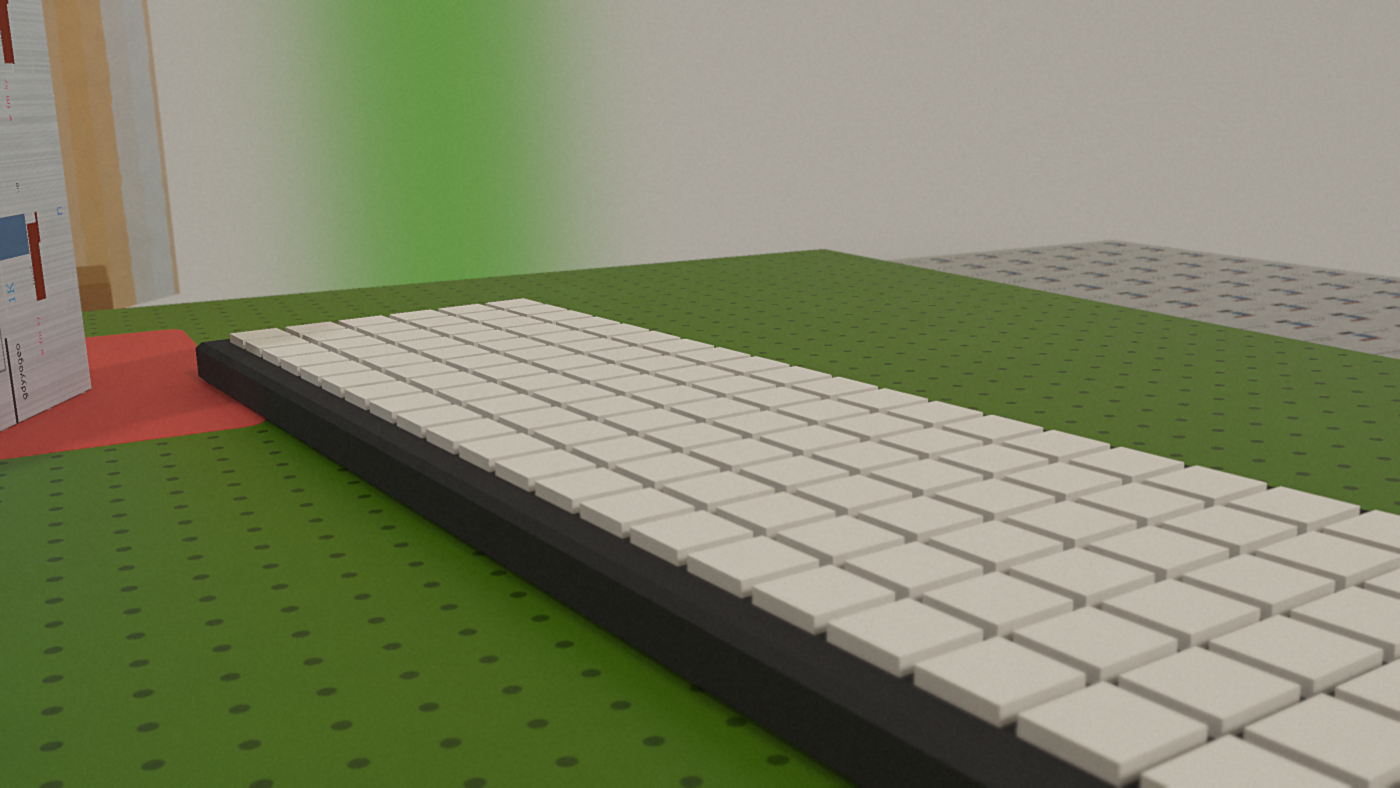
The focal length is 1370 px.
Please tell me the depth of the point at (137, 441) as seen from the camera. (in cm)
39.4 cm
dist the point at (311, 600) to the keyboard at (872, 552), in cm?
11.0 cm
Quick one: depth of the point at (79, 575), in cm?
28.4 cm
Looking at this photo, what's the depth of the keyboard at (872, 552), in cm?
23.6 cm
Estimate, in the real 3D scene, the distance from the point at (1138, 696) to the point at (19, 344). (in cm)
36.2 cm
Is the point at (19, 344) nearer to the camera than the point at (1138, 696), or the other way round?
the point at (1138, 696)
